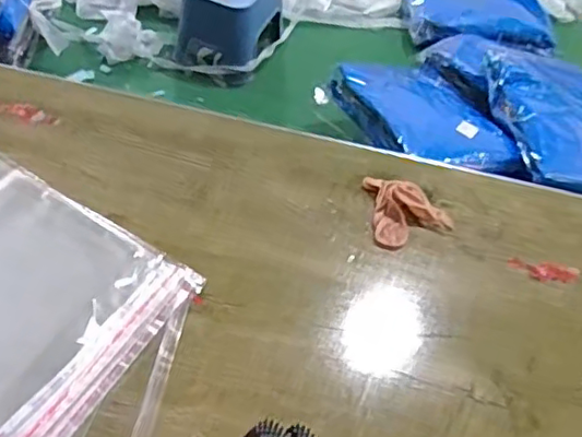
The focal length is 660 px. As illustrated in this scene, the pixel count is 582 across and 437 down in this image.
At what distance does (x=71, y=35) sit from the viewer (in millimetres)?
1479

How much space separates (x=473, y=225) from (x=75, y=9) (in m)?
1.257

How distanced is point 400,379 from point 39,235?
0.324 m

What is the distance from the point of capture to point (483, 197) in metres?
0.666

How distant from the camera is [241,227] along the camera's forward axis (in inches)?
23.57

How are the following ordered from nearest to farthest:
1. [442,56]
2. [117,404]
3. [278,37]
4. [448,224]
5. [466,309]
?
1. [117,404]
2. [466,309]
3. [448,224]
4. [442,56]
5. [278,37]

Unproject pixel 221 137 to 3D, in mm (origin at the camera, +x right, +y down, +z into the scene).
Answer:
(-72, -83, 675)

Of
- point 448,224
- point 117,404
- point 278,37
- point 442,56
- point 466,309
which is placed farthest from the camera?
point 278,37

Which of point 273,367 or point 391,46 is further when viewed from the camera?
point 391,46

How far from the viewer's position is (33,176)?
23.86 inches

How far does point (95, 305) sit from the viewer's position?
520 mm

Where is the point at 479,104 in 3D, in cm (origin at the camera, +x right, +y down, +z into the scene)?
(36.0, -21.8, 130.5)

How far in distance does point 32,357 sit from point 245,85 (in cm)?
102.6

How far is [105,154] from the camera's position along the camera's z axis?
0.640 metres

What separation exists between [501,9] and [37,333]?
140.9 centimetres

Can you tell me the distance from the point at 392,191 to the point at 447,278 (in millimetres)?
97

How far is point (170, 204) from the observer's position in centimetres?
61.1

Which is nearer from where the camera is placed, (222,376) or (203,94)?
(222,376)

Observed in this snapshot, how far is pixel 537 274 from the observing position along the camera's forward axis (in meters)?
0.608

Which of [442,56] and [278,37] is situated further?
[278,37]

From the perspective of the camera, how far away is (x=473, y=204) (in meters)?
0.657

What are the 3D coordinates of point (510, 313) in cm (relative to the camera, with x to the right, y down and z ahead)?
(18.5, 8.0, 57.4)

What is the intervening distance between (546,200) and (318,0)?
1.097 metres
